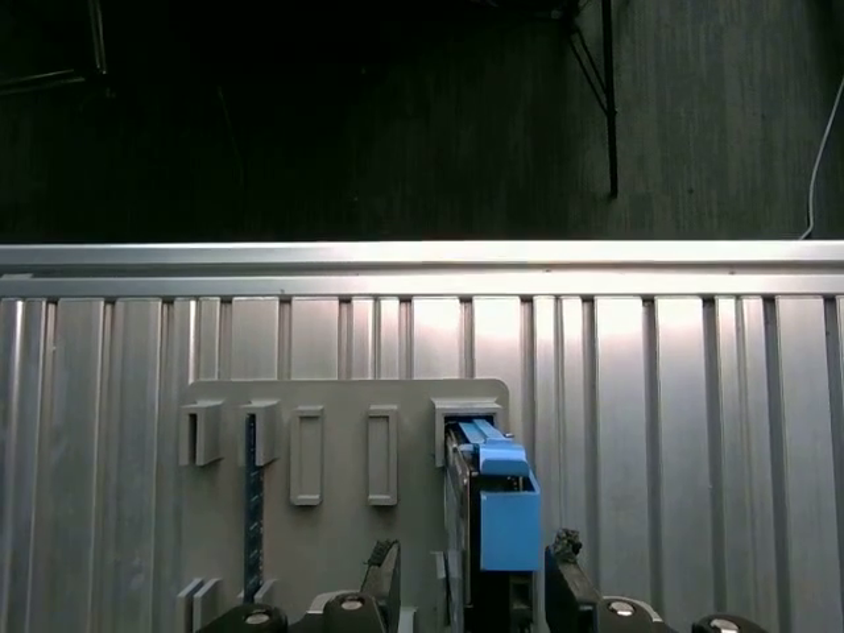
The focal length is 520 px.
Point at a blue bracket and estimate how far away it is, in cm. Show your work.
Position in the image: (511, 530)
Edge pixels: (480, 498), (539, 489)
Apparent size = √((539 − 480)² + (498 − 489)²) = 60 px
Physical size ≈ 2.1 cm
Depth = focal length × physical size ÷ apparent size = 520 × 2.1 ÷ 60 = 18.2 cm
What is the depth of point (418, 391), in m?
0.327
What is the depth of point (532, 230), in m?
1.111
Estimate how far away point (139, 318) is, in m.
0.339
